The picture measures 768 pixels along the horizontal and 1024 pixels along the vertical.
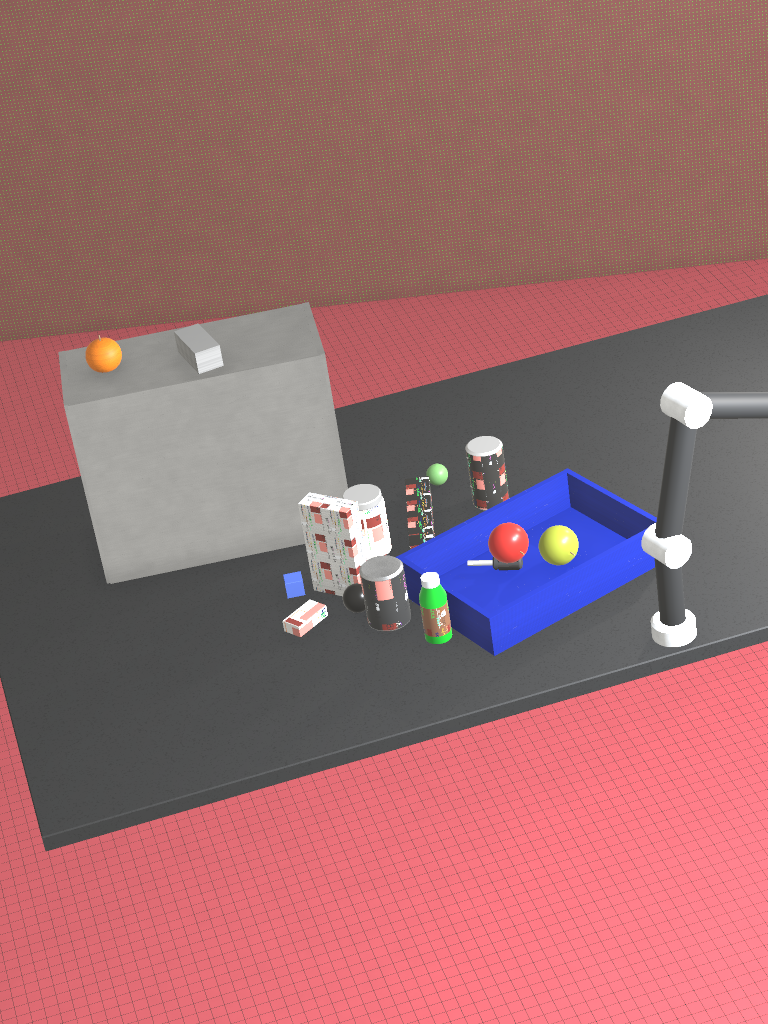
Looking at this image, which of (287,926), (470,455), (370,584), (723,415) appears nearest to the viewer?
(723,415)

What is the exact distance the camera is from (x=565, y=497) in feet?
13.52

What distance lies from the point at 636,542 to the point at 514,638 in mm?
276

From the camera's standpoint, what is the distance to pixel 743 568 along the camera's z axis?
3.91 metres

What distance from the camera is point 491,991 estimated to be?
169.81 inches

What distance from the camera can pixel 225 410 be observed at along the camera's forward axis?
13.104 ft

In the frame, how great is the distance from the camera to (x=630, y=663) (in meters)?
3.73

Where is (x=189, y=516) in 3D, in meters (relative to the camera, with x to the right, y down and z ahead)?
(-0.342, 0.008, 4.090)

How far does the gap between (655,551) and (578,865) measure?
3.636ft

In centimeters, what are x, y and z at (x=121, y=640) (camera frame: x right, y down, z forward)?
(-44.9, 22.0, 398.1)

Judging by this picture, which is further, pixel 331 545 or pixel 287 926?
pixel 287 926

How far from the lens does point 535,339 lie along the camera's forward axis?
6.41m

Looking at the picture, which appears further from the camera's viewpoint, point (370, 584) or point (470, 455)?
point (470, 455)

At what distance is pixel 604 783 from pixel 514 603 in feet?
3.60

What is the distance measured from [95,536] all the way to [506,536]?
32.16 inches

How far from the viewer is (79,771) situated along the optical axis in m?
3.69

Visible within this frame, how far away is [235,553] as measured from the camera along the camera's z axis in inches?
163.20
